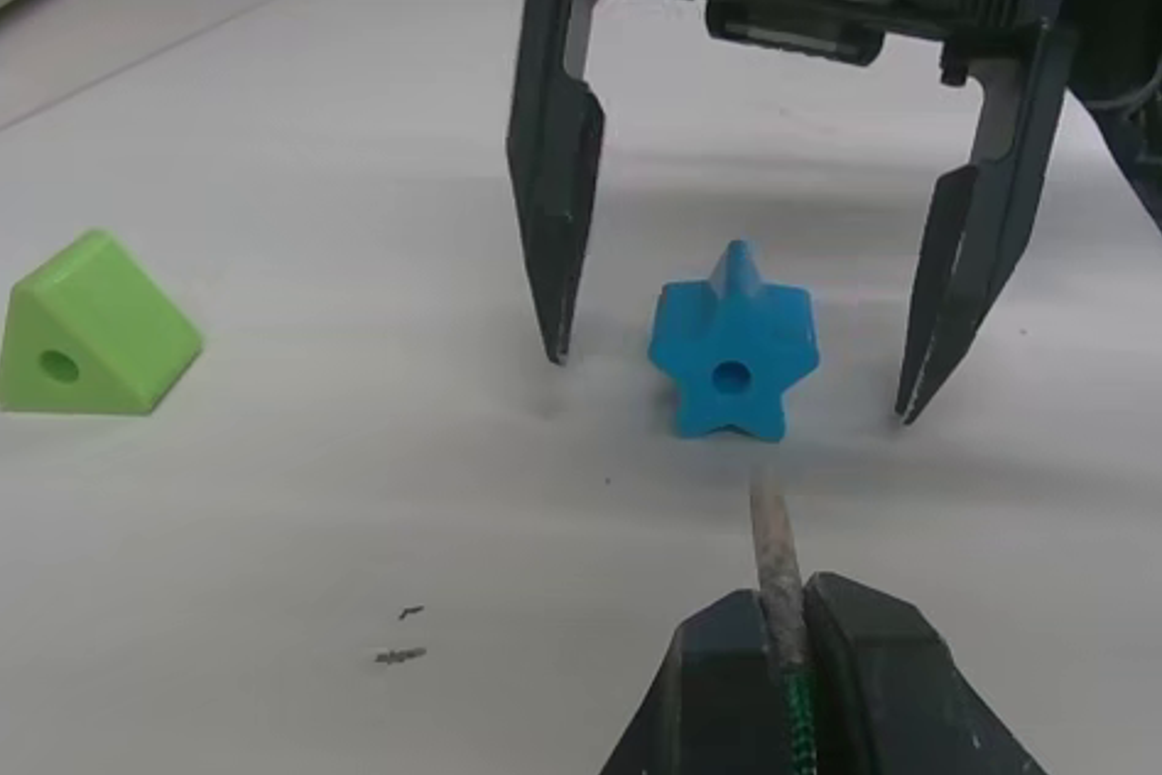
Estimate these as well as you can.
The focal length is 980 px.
Q1. Width across the lime green block at pixel (87, 324), please. Use m. No need to be exact.
A1. roughly 0.04 m

Q2. how far is the lime green block at pixel (87, 324) from the blue block at pixel (731, 376) in real life
Use m. No need to be exact.
A2. roughly 0.13 m

Q3. What's the distance to the blue block at pixel (731, 376) from the camera position? Use m. No need to be exact.
A3. roughly 0.19 m

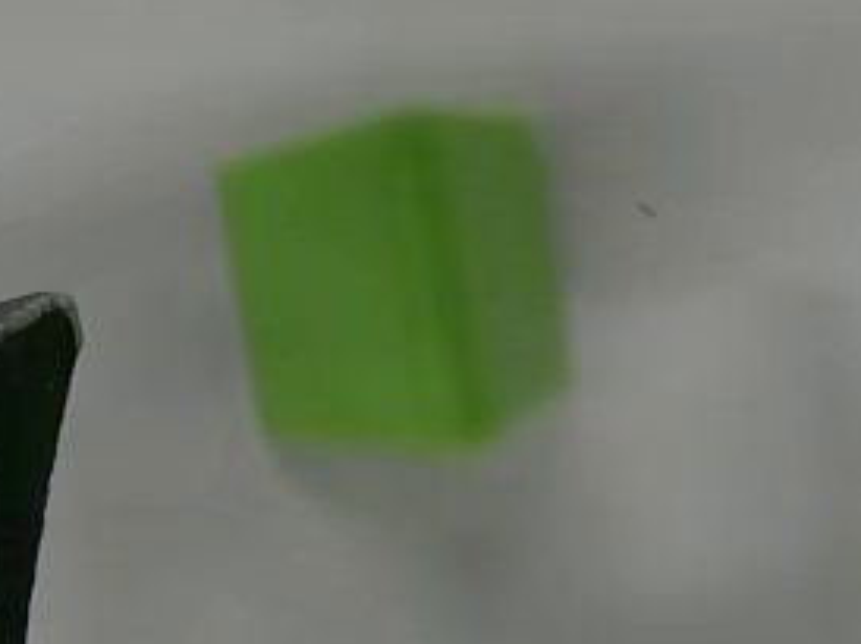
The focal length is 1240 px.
Q4. Width across the block, please. Use m. No need to be exact.
A4. roughly 0.03 m

Q5. What's the distance to the block from the camera position? Use m. No need to be exact.
A5. roughly 0.12 m

